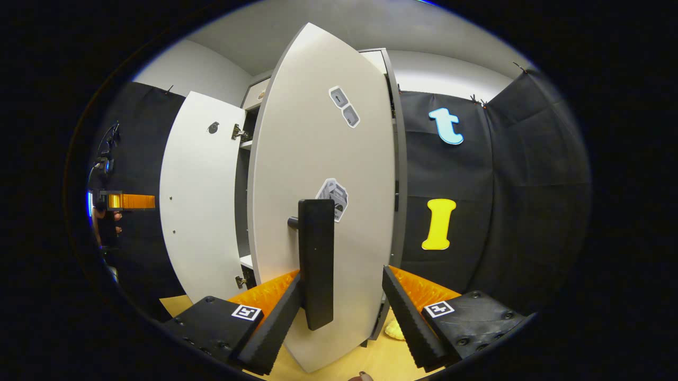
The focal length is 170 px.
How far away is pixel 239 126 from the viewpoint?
47.5cm

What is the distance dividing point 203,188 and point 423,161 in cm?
96.3

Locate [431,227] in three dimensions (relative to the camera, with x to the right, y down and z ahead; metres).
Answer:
(0.482, 0.196, 0.790)

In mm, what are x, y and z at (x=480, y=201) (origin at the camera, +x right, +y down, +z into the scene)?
(766, 44, 693)

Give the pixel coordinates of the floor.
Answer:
(339, 365)

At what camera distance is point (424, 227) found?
80.5 cm

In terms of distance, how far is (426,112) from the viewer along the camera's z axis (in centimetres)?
80.0

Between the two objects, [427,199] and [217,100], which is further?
[427,199]

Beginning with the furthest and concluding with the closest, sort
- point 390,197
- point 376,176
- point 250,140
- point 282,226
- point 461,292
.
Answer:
1. point 461,292
2. point 250,140
3. point 390,197
4. point 376,176
5. point 282,226

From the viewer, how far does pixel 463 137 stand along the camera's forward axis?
0.725 metres

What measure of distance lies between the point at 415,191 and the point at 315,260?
820mm

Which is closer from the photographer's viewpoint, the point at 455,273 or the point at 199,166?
the point at 199,166

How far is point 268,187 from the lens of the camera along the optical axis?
11.8 centimetres

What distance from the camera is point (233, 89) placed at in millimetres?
1251

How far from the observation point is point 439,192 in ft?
2.549

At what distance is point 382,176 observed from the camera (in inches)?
9.91

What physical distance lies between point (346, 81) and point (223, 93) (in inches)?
75.22

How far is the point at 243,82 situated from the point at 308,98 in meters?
2.186
